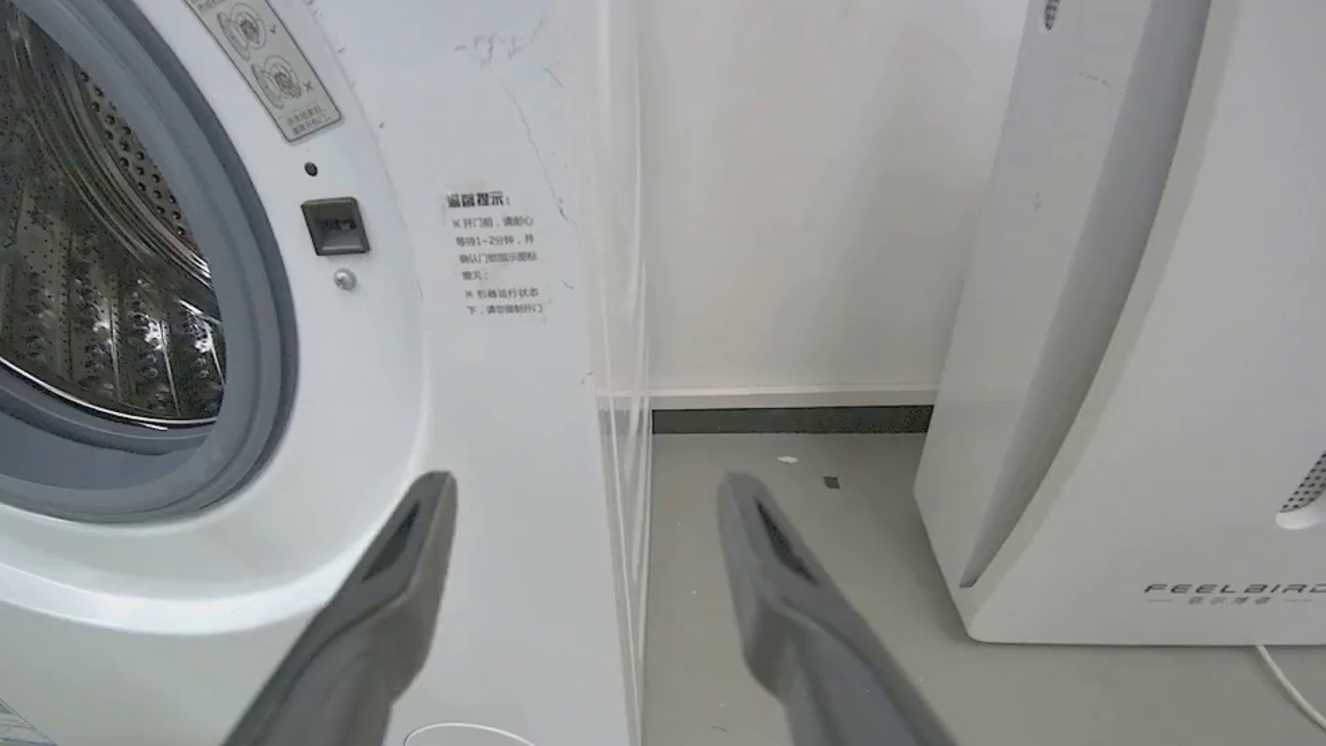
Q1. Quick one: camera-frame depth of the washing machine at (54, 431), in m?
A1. about 0.445m

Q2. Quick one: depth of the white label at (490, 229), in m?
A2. about 0.233m

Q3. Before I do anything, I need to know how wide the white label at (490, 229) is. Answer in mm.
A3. about 32mm

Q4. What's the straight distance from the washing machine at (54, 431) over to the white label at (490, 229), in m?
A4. about 0.396m

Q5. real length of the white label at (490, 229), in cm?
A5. about 4.7cm

